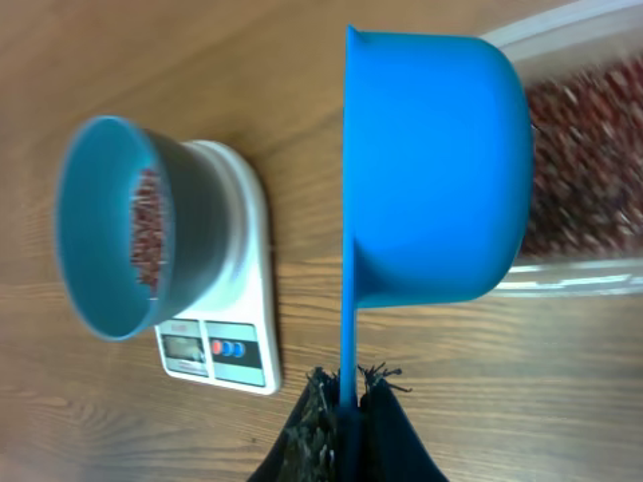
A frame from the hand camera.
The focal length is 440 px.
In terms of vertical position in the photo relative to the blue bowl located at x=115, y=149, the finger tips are further down.
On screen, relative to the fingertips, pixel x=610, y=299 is higher.
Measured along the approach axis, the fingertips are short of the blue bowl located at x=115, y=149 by 28.5 centimeters.
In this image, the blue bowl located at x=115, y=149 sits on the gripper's left.
